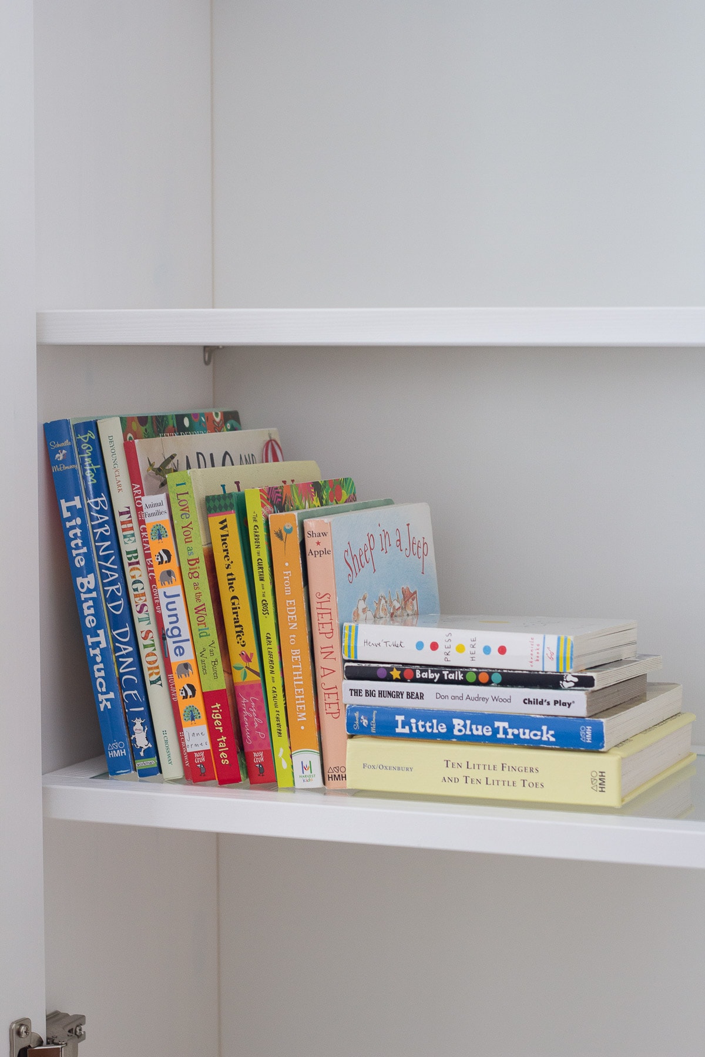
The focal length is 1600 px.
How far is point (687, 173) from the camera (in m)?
1.270
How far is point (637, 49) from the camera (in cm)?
127.7
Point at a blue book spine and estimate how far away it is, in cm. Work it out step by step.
Pixel: (116, 597)
Opposite edges: (81, 423), (148, 775)
Apparent size = √((148 - 81)² + (775 - 423)²) = 358 px
Physical size ≈ 25.5 cm
Depth = focal length · physical size / apparent size = 1600 · 25.5 / 358 = 114.0 cm
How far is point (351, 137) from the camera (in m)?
1.368
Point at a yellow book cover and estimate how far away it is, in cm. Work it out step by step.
Pixel: (518, 766)
Opposite edges: (347, 773), (689, 757)
Apparent size = √((689 - 347)² + (773 - 757)²) = 342 px
Physical size ≈ 23.0 cm
Depth = focal length · physical size / apparent size = 1600 · 23.0 / 342 = 107.6 cm
